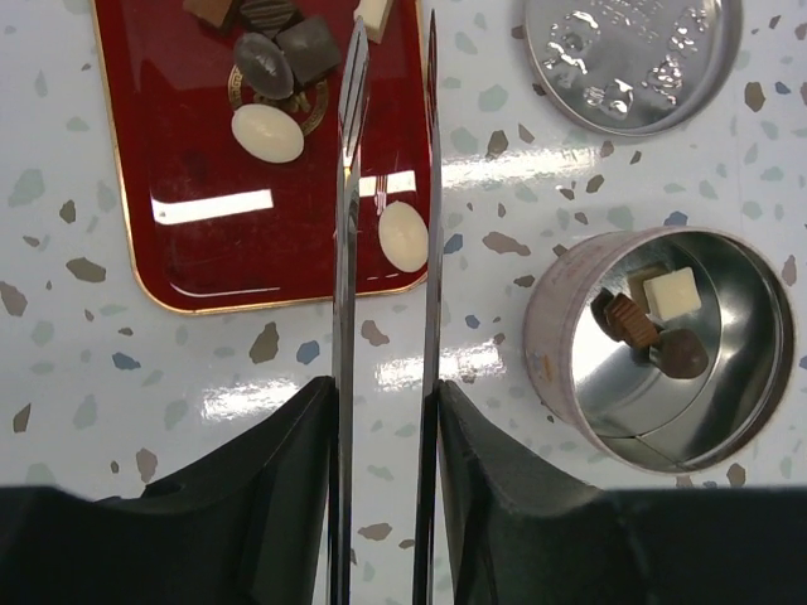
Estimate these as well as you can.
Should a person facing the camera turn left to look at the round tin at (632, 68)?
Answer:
yes
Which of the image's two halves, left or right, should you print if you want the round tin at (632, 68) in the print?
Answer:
right
